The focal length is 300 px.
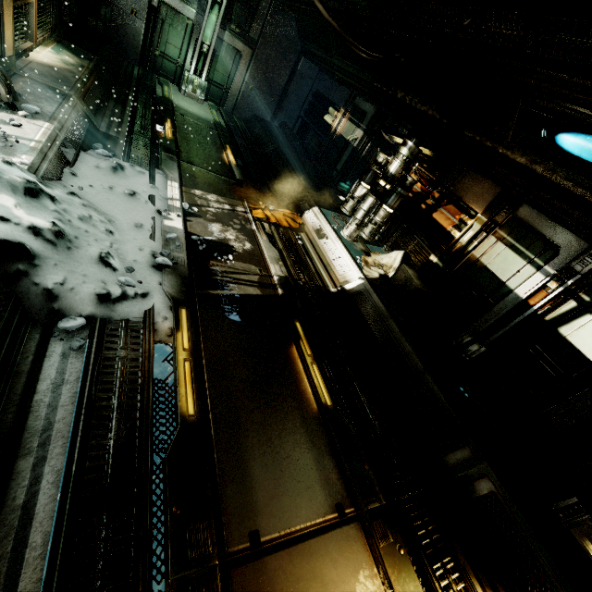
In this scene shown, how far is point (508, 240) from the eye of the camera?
567cm

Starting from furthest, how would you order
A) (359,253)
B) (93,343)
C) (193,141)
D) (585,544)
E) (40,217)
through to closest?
(193,141)
(359,253)
(585,544)
(40,217)
(93,343)

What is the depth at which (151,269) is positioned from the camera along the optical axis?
3.87 meters

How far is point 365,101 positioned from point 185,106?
6.07 meters

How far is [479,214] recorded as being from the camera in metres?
6.15

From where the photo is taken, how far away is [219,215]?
5922mm

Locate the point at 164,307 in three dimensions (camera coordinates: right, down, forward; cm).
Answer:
(-160, 14, 359)

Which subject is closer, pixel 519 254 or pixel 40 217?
pixel 40 217

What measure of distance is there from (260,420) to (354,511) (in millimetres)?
1291

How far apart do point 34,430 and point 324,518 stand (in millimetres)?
2529

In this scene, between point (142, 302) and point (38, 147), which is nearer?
point (142, 302)

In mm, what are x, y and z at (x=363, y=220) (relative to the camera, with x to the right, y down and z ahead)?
(1605, -1780, 6988)

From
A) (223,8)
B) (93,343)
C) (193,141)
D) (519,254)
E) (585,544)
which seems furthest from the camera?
(223,8)

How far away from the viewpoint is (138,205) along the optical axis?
4734mm

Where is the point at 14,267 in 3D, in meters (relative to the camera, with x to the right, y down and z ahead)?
(-2.58, -0.26, 2.71)

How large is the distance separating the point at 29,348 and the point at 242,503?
2288 mm

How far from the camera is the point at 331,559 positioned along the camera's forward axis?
257 cm

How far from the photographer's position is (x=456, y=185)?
20.4 ft

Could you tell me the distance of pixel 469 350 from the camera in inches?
220

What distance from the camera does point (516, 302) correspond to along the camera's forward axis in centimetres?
521

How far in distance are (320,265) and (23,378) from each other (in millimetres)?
5139

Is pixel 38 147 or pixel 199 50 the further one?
pixel 199 50

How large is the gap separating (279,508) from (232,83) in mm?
14215
